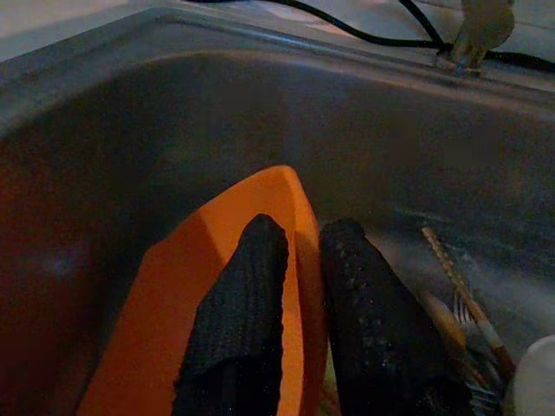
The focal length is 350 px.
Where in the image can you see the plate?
(173, 303)

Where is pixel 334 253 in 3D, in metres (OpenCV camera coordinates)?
(0.014, 0.012, 0.082)

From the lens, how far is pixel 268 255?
0.258ft

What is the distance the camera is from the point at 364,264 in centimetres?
7.4

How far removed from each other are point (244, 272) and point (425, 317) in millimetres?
36

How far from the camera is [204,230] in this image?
0.210 meters

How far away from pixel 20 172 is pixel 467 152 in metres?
0.293

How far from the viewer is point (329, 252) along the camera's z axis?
84 mm

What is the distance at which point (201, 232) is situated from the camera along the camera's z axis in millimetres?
211

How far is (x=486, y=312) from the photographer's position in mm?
298

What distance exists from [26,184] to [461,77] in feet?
0.957

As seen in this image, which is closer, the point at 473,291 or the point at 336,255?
the point at 336,255

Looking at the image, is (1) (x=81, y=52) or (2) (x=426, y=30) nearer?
(1) (x=81, y=52)

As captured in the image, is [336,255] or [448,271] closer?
[336,255]

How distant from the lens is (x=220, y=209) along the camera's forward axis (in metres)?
0.201

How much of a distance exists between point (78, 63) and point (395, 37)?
25.5 centimetres

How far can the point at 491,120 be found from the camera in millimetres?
261

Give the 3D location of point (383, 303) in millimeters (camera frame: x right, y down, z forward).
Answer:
(20, 19, 65)
